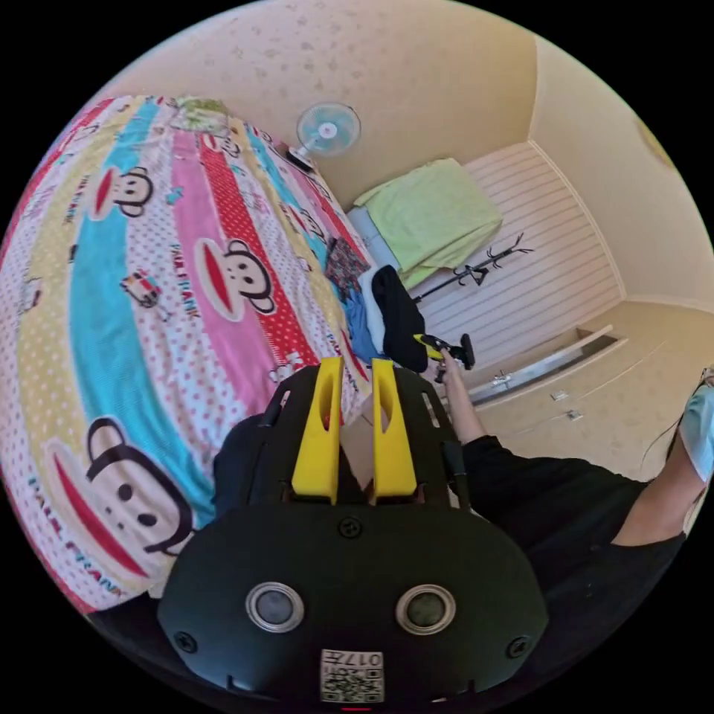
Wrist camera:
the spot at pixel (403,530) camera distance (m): 0.044
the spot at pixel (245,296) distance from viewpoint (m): 0.328
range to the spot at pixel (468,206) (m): 1.306
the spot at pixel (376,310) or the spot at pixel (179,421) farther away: spot at pixel (376,310)
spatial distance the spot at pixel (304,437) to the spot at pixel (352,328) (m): 0.515
